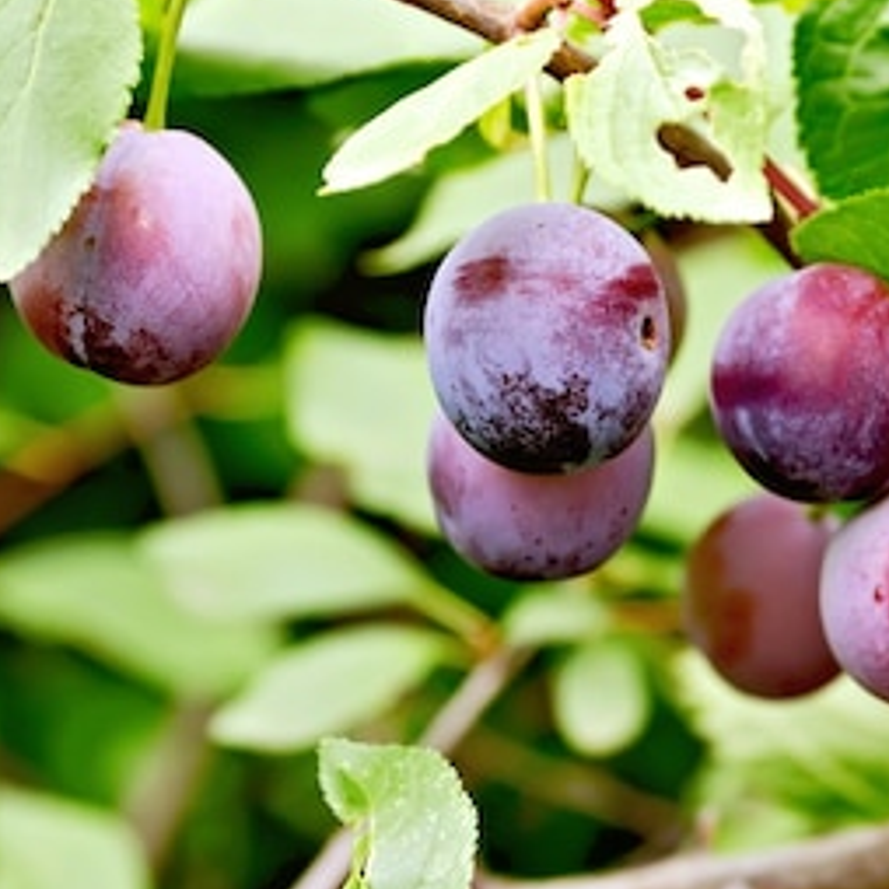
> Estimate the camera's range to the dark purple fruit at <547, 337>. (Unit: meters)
Its depth is about 0.416 meters.
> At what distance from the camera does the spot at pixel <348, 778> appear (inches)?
That's 17.2 inches.
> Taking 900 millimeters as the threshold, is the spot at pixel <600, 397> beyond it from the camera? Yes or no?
No
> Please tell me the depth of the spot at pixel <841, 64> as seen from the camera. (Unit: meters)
Somewhere near 0.489 meters.
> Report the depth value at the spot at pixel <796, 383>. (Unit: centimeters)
I'd say 43.1 centimeters.
